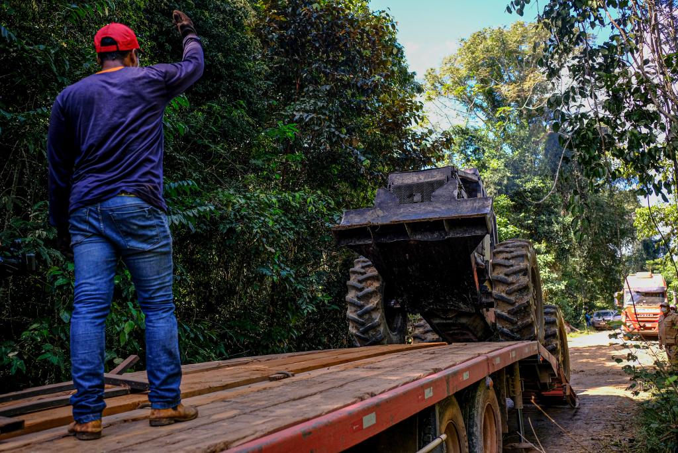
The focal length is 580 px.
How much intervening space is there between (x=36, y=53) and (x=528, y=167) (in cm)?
2829

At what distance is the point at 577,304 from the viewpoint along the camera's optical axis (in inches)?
1326

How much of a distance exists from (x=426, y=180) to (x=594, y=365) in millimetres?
12338

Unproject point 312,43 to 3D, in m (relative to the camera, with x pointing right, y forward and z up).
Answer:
(-0.58, 12.53, 3.95)

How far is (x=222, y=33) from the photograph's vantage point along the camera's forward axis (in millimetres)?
10562

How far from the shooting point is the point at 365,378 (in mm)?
3652

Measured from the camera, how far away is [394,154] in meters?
13.3

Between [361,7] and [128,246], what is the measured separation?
12960 mm

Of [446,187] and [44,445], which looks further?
[446,187]

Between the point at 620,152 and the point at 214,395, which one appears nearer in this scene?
the point at 214,395

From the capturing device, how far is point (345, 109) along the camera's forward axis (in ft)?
39.9

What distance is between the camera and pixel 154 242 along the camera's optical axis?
8.48 ft

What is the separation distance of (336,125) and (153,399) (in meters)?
9.81

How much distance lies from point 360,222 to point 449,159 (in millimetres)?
24484

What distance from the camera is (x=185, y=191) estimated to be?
8164 mm

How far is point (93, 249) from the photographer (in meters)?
2.50

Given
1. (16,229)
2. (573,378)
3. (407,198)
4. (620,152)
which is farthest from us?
(573,378)

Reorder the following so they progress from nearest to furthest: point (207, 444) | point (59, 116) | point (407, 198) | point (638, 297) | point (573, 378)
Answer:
point (207, 444)
point (59, 116)
point (407, 198)
point (573, 378)
point (638, 297)

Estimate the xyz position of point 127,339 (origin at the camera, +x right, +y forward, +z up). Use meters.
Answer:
(-2.14, 5.88, -1.14)

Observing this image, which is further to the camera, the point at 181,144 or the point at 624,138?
the point at 181,144

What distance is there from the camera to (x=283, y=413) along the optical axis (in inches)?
98.0

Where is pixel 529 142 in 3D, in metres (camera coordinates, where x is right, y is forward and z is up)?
(11.00, 33.53, 4.88)

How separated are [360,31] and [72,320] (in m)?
11.4
